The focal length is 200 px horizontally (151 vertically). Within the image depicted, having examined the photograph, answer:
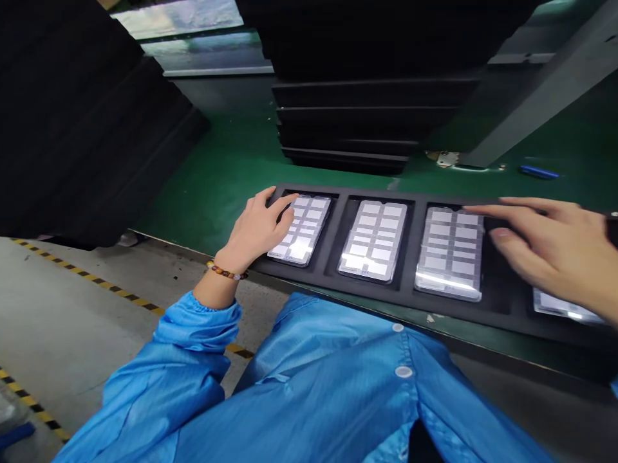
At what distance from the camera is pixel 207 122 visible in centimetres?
49.1

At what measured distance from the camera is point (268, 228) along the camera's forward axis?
30.5 centimetres

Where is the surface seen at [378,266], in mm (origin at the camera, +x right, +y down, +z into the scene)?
(100, 69, 303)

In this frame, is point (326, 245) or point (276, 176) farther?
point (276, 176)

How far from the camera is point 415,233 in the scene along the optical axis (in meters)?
0.308

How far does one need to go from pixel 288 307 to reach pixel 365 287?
0.876 feet

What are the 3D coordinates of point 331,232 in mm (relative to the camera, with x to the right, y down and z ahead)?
(35, 1, 323)

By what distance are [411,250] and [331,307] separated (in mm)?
235

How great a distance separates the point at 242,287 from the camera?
1.088 metres

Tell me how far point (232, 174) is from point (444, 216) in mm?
420

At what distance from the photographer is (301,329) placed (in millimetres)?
405

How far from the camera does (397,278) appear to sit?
0.290 m

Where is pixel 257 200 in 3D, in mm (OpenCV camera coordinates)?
(-90, -70, 337)

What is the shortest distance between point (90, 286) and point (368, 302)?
2.029 metres

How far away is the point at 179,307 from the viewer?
10.88 inches

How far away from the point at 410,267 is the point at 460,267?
67 millimetres

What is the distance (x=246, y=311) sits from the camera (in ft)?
3.432

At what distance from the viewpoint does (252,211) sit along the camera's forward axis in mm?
330

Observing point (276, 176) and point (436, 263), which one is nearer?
point (436, 263)

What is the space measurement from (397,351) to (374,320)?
8.6 centimetres
